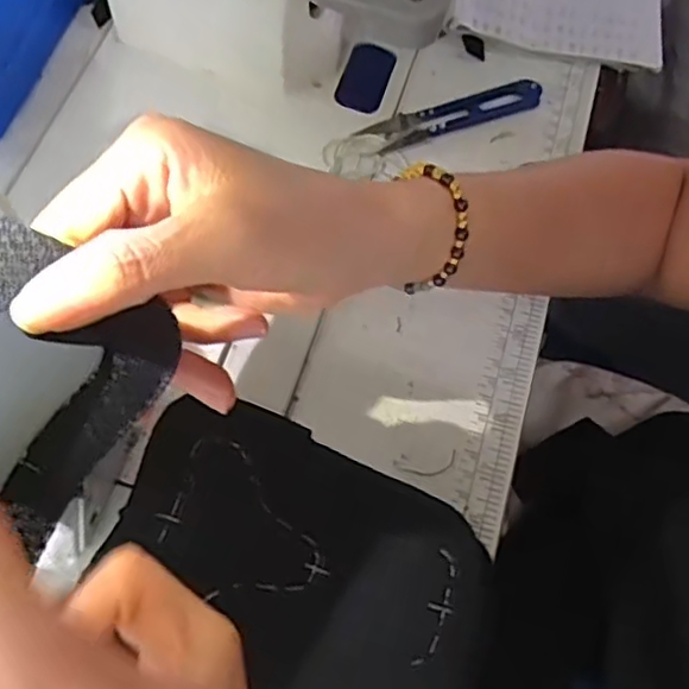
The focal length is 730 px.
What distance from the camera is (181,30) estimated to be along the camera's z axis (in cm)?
40.8

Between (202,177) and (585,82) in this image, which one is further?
(585,82)

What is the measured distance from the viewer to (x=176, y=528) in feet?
0.933

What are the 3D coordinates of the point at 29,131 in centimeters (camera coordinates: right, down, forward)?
(-17.9, -12.3, 42.8)

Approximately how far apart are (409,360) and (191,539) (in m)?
0.151

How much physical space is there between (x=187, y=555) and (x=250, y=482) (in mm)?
34

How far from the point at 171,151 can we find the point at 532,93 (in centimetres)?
29.7

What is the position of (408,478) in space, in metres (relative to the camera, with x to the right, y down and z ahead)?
(0.032, 0.065, 0.361)

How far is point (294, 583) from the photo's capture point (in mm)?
279

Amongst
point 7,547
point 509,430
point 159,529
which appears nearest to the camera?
point 7,547

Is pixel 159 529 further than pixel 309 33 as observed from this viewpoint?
No

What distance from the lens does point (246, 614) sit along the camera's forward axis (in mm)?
274

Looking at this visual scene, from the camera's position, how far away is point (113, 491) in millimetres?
344

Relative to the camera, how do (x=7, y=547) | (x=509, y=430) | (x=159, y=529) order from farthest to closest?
(x=509, y=430) > (x=159, y=529) > (x=7, y=547)

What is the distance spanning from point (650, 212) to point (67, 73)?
344 mm

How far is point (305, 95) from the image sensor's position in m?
0.445

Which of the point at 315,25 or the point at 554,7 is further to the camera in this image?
the point at 554,7

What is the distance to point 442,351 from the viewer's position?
0.384 meters

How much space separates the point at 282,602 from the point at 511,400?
0.160 m

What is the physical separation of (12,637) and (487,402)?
270mm

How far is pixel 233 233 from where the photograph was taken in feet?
0.645

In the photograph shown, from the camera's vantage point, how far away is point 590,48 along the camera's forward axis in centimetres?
44.6

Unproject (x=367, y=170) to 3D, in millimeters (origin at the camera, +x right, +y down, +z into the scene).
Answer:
(14, -103, 427)
